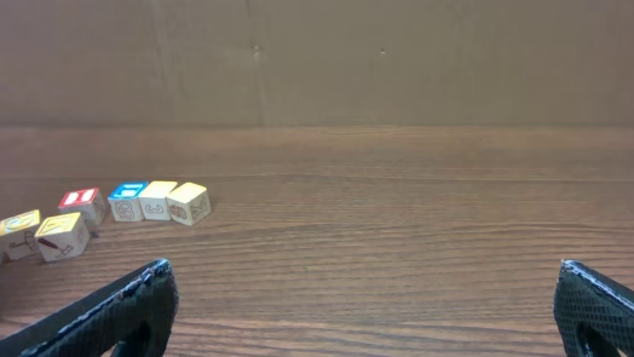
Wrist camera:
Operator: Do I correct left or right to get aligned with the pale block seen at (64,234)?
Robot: left
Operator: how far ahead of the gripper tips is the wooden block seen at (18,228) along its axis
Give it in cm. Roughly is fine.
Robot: about 22 cm
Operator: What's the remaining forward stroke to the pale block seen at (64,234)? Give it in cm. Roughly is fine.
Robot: about 21 cm
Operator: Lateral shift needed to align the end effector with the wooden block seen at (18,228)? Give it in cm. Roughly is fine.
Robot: left by 32 cm
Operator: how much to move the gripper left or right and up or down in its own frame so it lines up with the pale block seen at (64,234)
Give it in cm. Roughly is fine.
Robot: left by 28 cm, down by 16 cm
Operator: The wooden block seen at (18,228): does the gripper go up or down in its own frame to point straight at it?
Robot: down
